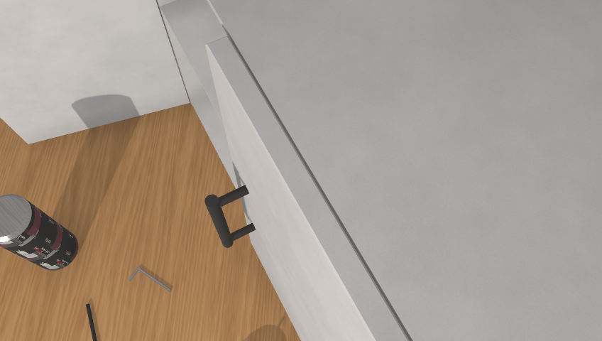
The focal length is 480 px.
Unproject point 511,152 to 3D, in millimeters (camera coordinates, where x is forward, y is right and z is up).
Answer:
(243, 107, 9)

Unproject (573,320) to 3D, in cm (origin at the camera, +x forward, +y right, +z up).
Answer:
(20.9, 11.9, -6.6)

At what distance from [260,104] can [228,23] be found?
0.058 meters

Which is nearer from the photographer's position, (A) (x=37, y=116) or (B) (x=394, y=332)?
(B) (x=394, y=332)

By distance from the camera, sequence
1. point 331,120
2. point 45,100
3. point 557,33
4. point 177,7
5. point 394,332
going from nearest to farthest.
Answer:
point 394,332, point 331,120, point 557,33, point 177,7, point 45,100

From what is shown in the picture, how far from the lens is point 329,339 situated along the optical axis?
1.080 feet

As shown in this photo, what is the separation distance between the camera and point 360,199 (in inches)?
9.05

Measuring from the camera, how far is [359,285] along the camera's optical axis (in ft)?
0.698

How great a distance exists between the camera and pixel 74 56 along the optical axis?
0.558 meters

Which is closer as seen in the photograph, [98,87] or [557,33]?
[557,33]

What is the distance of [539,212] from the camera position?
0.754ft

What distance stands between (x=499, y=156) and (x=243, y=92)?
0.446 ft

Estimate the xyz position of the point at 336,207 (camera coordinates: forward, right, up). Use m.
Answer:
(0.228, 0.017, -0.018)

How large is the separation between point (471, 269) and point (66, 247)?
0.516 meters

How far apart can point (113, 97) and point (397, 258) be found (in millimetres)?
537

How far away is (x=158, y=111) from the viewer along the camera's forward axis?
0.706 metres

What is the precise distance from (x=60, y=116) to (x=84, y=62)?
0.114m

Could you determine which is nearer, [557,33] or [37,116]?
[557,33]

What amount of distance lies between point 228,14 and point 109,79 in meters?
0.393

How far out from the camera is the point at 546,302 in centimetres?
21.2

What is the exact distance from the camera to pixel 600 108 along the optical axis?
256mm

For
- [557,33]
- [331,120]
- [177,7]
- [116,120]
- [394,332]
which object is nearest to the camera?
[394,332]

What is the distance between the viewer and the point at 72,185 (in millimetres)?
654
